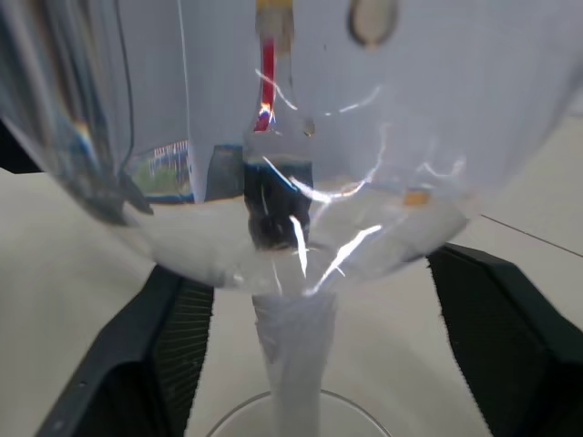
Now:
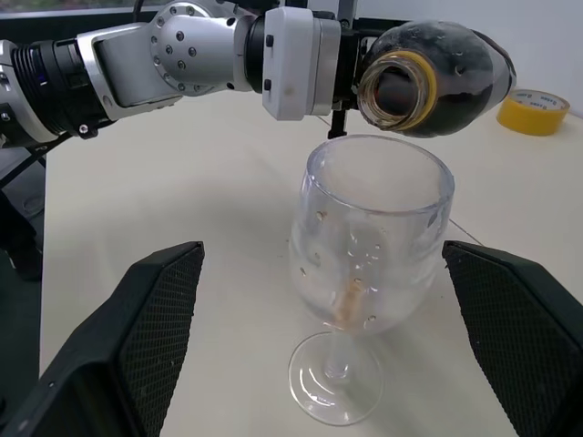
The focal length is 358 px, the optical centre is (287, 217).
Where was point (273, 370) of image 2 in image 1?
out of view
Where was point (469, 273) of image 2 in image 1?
on the gripper
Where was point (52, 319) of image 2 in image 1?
out of view
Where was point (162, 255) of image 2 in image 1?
on the gripper
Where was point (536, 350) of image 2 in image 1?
on the gripper
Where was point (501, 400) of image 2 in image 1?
on the gripper
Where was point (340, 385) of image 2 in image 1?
out of view
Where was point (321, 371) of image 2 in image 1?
out of view
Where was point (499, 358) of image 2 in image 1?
on the gripper
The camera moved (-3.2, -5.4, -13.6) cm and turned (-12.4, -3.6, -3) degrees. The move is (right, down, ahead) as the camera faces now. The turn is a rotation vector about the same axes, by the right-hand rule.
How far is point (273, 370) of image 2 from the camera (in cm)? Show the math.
Same point in image 1: out of view, so can't triangulate
Depth by eye ≈ 26.4 cm
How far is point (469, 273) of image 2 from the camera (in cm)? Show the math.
Same point in image 1: it moves with the camera, so can't triangulate
Depth by eye ≈ 9.0 cm
